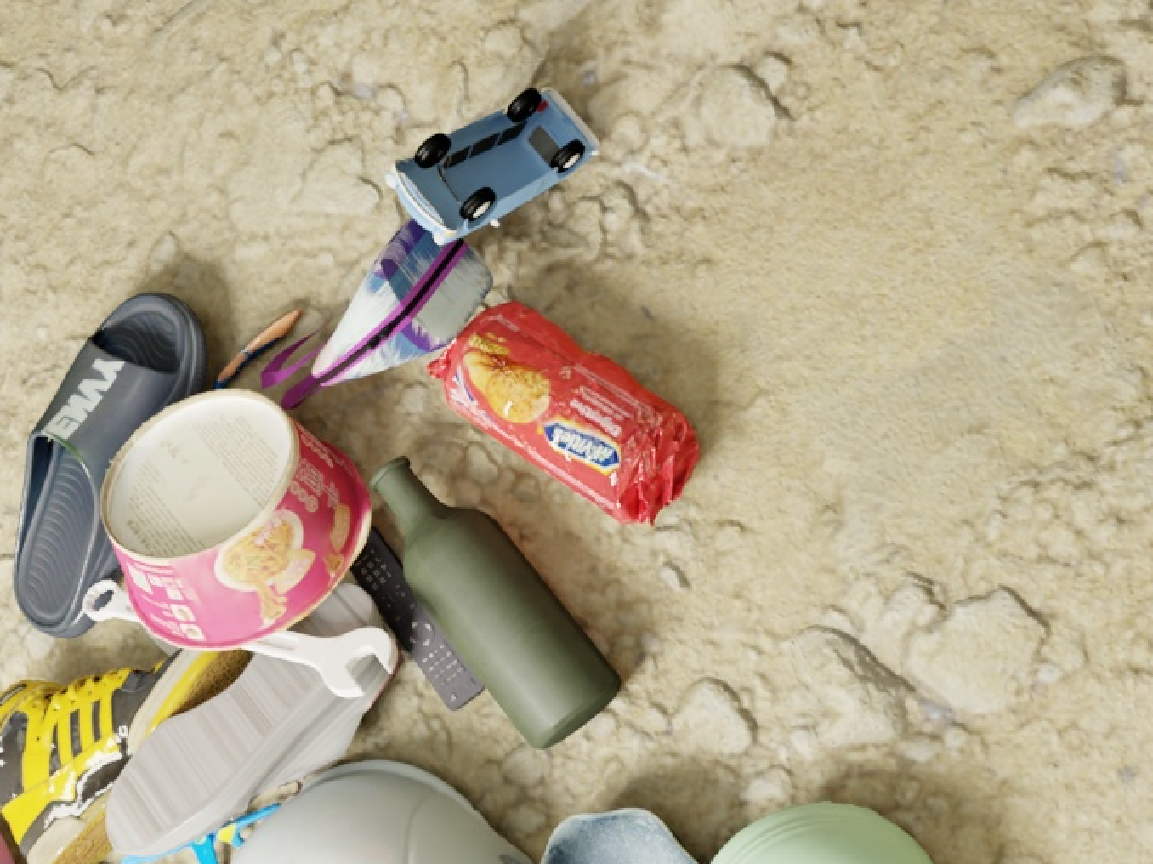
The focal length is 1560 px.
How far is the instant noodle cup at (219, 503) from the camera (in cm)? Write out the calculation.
Edges: (99, 511), (372, 511)
Physical span across the line of sight ≈ 17.8 cm
Apparent span = 372 - 99 = 273 px
Depth = focal length × physical span / apparent span = 1560 × 17.8 / 273 = 101.7 cm
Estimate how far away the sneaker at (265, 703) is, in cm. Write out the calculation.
Edges: (109, 837), (383, 624)
Physical span across the line of sight ≈ 23.1 cm
Apparent span = √((383 - 109)² + (837 - 624)²) = 347 px
Depth = focal length × physical span / apparent span = 1560 × 23.1 / 347 = 103.9 cm
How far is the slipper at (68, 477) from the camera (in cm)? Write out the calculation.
Edges: (177, 299), (25, 617)
Physical span across the line of sight ≈ 25.0 cm
Apparent span = √((177 - 25)² + (617 - 299)²) = 352 px
Depth = focal length × physical span / apparent span = 1560 × 25.0 / 352 = 110.8 cm
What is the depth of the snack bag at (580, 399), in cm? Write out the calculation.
Edges: (452, 340), (682, 491)
Physical span across the line of sight ≈ 17.0 cm
Apparent span = √((682 - 452)² + (491 - 340)²) = 275 px
Depth = focal length × physical span / apparent span = 1560 × 17.0 / 275 = 96.4 cm
